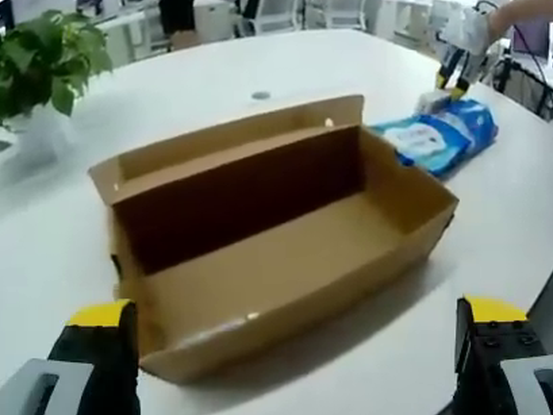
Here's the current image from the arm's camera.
Relative to the camera, the surface at (257, 116) sits at a depth of 0.43 m.
Relative to the camera, the surface at (141, 58) sits at a depth of 2.69 m.
Relative to the camera, the surface at (116, 19) sits at a depth of 2.50 m.
Relative to the camera, the surface at (226, 8) sits at a depth of 2.47 m.
Relative to the camera, the surface at (262, 4) sits at a depth of 2.12 m.
Relative to the camera, the surface at (158, 22) sits at a depth of 2.30 m.
Measured from the camera, the surface at (156, 20) is 2.28 m away.
The distance from the surface at (158, 22) to the surface at (226, 8) is 0.74 m.
